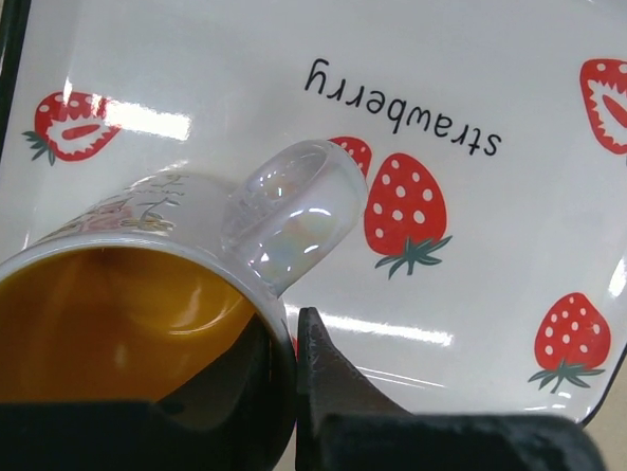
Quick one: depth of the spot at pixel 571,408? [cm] Approximately 28.0 cm
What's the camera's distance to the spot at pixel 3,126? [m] Approximately 0.192 m
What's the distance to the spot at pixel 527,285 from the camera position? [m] Approximately 0.263 m
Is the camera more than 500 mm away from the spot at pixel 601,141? No
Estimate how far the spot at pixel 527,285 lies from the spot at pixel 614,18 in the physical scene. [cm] Approximately 14.7 cm
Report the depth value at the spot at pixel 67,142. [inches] Approximately 8.1 in
